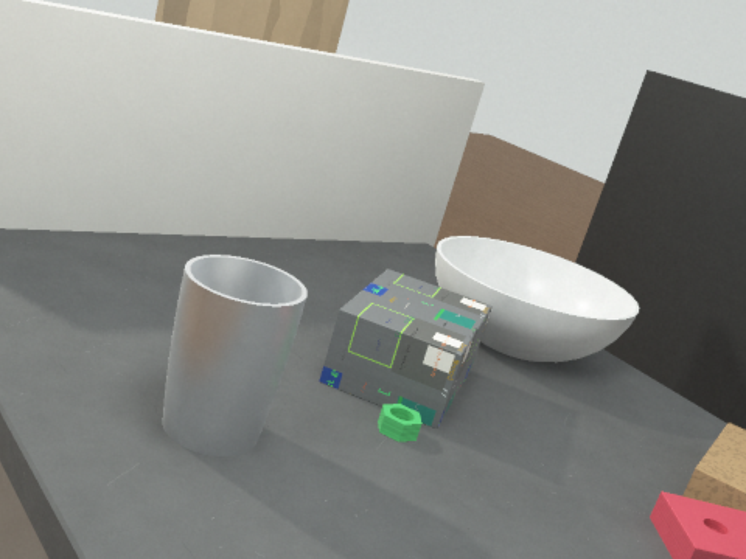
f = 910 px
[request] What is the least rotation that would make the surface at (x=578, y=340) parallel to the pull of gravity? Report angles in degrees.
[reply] ~25 deg
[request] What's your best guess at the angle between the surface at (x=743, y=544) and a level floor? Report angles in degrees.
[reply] ~1 deg
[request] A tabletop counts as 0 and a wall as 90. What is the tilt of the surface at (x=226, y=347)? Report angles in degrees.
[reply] ~88 deg
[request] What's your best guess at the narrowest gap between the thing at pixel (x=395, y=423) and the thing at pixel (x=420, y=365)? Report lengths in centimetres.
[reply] ~1.1 cm
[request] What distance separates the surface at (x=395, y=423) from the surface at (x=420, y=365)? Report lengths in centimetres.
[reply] ~4.8 cm
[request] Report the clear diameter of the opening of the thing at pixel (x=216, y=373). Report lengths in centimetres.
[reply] ~6.6 cm
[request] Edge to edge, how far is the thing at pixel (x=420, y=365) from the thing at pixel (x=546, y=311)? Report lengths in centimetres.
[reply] ~1.8 cm
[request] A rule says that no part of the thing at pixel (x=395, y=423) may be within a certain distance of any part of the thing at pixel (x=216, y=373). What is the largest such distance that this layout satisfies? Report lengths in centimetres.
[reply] ~8.8 cm
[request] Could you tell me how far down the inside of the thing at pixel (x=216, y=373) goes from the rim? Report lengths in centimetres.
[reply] ~9.9 cm
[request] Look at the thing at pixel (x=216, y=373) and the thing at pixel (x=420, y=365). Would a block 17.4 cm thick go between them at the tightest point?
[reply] no
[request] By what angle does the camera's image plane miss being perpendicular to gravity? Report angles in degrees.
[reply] ~72 deg
